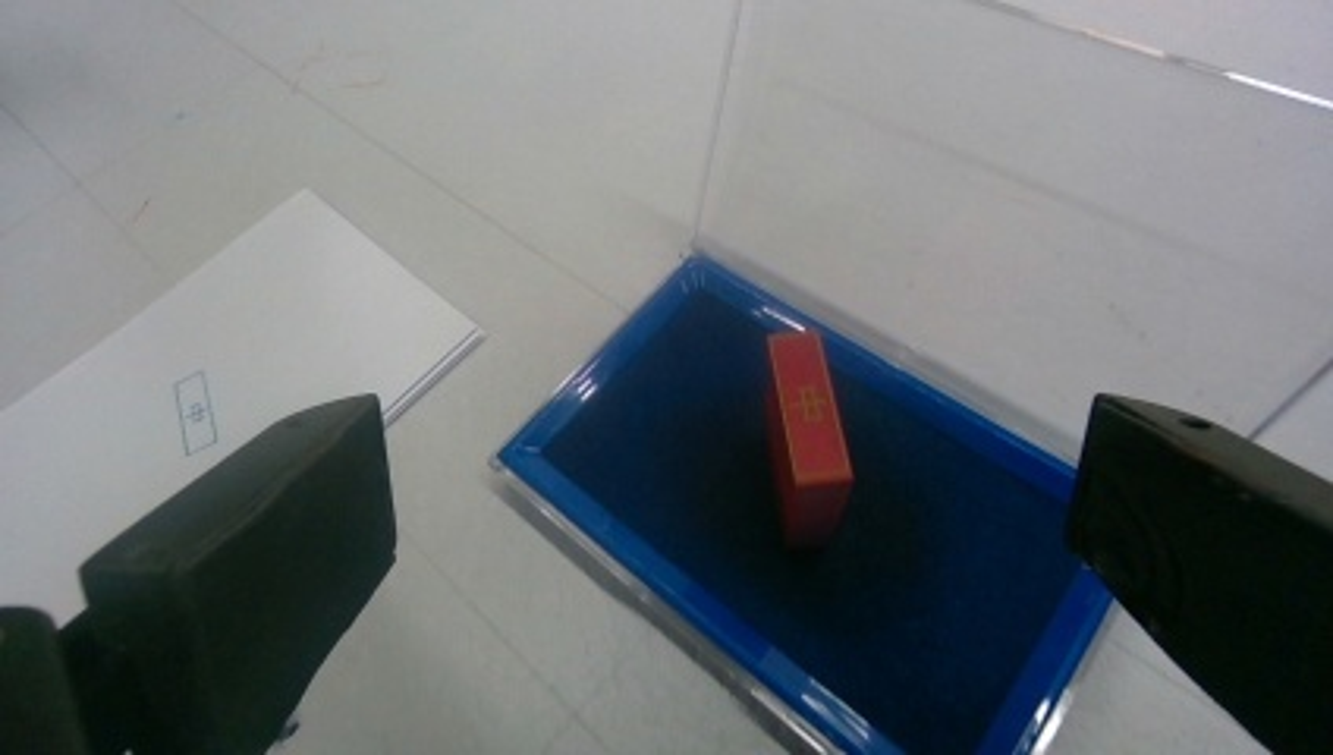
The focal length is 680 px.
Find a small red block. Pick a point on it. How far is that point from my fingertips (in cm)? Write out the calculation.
Where the fingertips would meet: pixel (718, 429), depth ≈ 11.2 cm
Small red block: pixel (809, 435), depth ≈ 12.4 cm
Ahead = object depth − fingertip depth = 12.4 − 11.2 = 1.2 cm
Right of the fingertips ≈ 1.8 cm
Down from the fingertips ≈ 0.2 cm
Distance = √(ahead² + right² + down²) = √(1.2² + 1.8² + 0.2²) = 2.2 cm
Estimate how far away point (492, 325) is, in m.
0.217
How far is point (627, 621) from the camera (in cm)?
16.6
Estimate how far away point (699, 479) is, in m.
0.166
